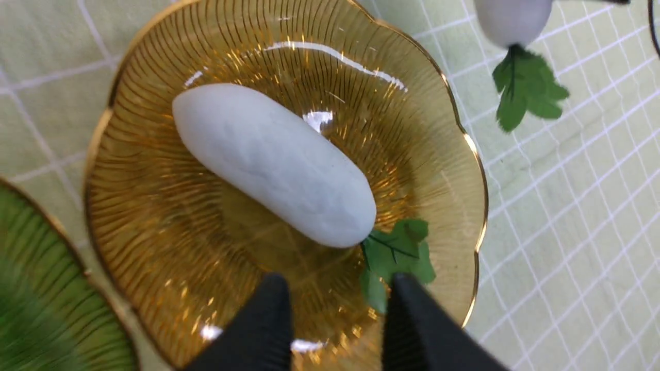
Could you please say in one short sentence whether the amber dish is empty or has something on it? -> The amber dish has something on it.
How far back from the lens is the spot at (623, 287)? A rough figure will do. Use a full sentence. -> The image puts the spot at (623, 287) at a depth of 19 inches.
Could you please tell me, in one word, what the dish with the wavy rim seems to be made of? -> Glass
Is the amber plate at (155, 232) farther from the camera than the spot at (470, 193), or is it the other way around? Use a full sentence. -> Of the two, the amber plate at (155, 232) and the spot at (470, 193), the farther is the spot at (470, 193).
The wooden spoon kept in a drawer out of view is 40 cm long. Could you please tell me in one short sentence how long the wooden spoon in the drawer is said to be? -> The wooden spoon is 40 cm long.
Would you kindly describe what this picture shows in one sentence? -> A long white object with a green leaf at one end rests on an amber dish with a scalloped rim, with part of a green dish to the left and a similar leafy white object at the top right, all on a pale cloth with a grid pattern.
